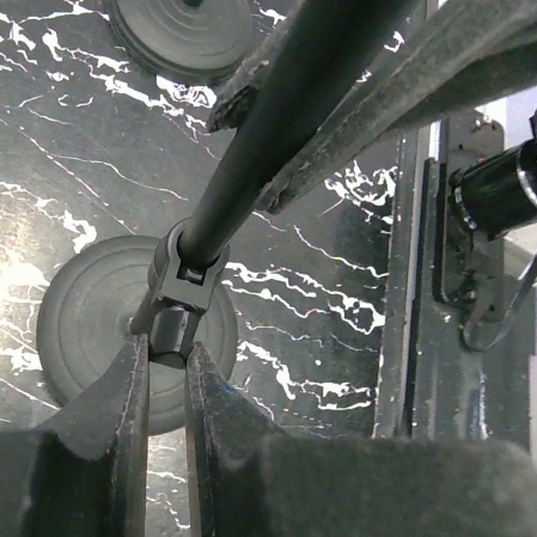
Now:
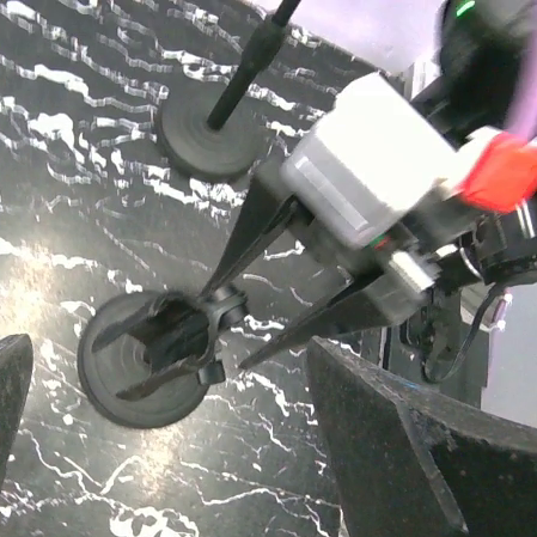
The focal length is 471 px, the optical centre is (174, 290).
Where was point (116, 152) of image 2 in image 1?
[50, 34]
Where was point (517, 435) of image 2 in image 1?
on the gripper
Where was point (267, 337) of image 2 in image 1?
[264, 294]
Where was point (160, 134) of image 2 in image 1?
[115, 10]
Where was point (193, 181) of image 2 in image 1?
[160, 79]
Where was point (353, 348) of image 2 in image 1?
[373, 308]
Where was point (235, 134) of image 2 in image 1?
[219, 16]
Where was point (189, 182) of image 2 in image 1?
[155, 80]
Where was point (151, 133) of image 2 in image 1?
[101, 12]
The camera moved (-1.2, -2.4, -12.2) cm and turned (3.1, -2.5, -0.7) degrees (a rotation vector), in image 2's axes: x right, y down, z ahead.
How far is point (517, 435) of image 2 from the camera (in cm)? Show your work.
Same point in image 1: it moves with the camera, so can't triangulate
Depth ≈ 7.3 cm
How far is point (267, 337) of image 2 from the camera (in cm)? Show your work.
Same point in image 1: (264, 294)
Lens distortion: small
Without the rotation = (264, 294) rotated by (-3.1, 2.5, 0.7) degrees = (285, 321)
Disparity in x = 285 − 267 = 18 px
Pixels from centre = 285 − 174 = 111 px
Depth = (focal length × move right − pixels from centre × move ahead) ÷ disparity = (471 × (-1.2) − 111 × (-12.2)) ÷ 18 = (-565.2 − (-1354.2)) ÷ 18 = 789 ÷ 18 = 43.8 cm
